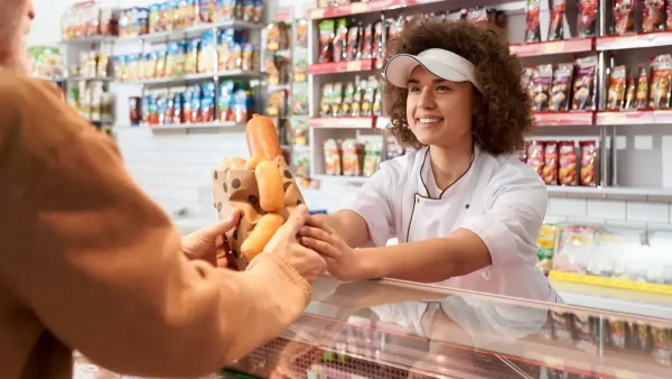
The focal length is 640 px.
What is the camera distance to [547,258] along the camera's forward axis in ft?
11.0

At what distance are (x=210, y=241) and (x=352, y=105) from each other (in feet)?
9.51

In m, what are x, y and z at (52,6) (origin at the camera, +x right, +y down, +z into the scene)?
(-3.09, -1.99, 6.93)

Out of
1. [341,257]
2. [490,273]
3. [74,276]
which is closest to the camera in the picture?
[74,276]

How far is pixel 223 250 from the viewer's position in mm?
1254

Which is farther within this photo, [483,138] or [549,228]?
[549,228]

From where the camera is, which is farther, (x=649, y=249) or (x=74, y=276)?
(x=649, y=249)

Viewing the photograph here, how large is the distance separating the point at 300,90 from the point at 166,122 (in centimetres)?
142

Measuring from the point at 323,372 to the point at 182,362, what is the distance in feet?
2.01

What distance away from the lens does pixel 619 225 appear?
3.41 meters

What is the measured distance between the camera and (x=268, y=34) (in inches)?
185

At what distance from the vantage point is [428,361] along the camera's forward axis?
1.13 metres

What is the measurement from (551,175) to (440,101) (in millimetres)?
1525

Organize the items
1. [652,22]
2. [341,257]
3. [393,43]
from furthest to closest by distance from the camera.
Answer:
[652,22], [393,43], [341,257]

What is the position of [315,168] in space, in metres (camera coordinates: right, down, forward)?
(-0.14, -0.14, 4.23)

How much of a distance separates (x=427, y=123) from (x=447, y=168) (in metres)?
0.18

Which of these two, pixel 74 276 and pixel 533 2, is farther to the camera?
pixel 533 2

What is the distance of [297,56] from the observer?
454 cm

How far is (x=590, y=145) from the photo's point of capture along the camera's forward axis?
3.32m

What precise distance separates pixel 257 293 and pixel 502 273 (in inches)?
53.9

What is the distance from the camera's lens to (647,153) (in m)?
3.35

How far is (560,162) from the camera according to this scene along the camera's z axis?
3363mm

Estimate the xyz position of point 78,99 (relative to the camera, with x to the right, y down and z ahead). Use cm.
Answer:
(-250, -88, 619)
